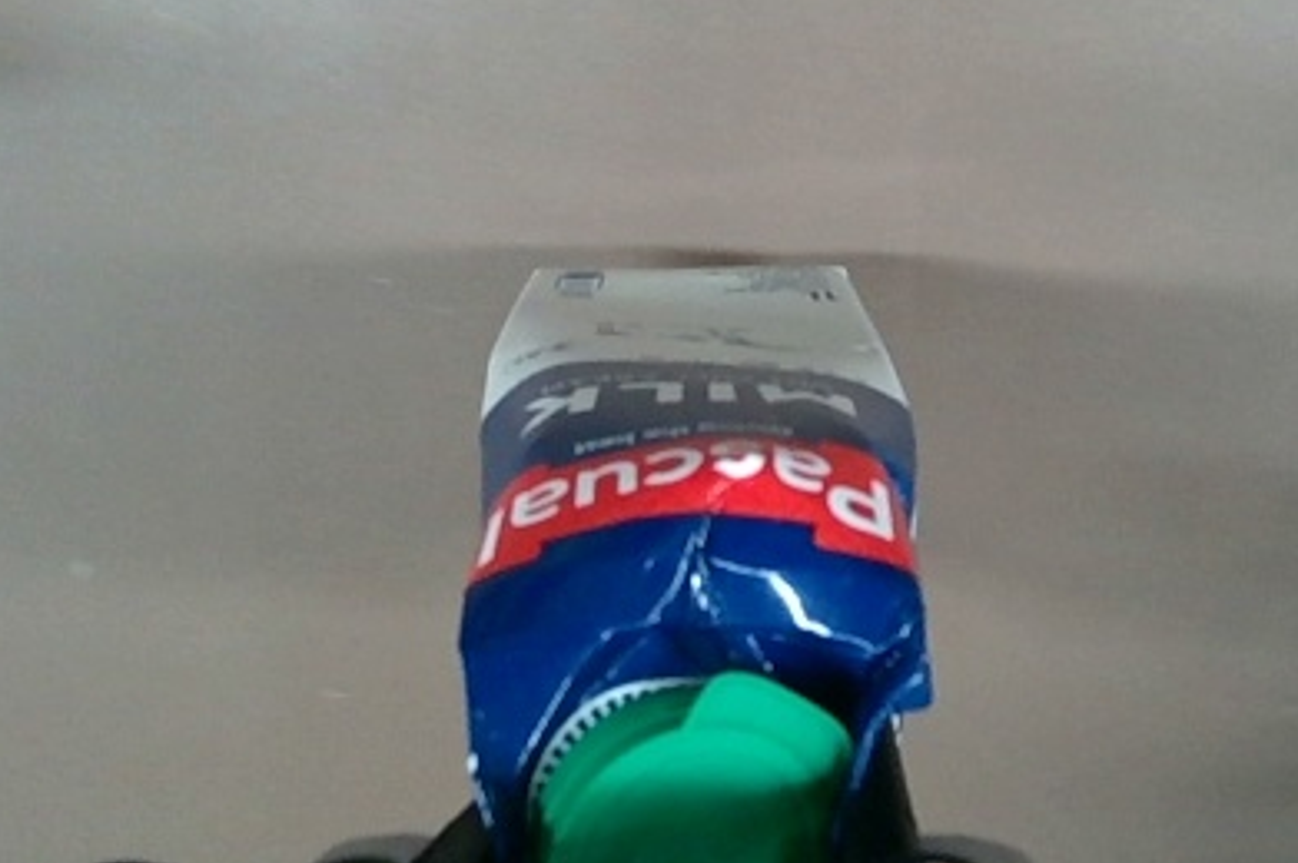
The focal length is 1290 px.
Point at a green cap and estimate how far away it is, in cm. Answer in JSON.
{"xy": [688, 804], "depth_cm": 12.5}
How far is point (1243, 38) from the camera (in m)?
0.336
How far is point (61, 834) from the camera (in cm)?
41.0
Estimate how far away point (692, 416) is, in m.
0.160
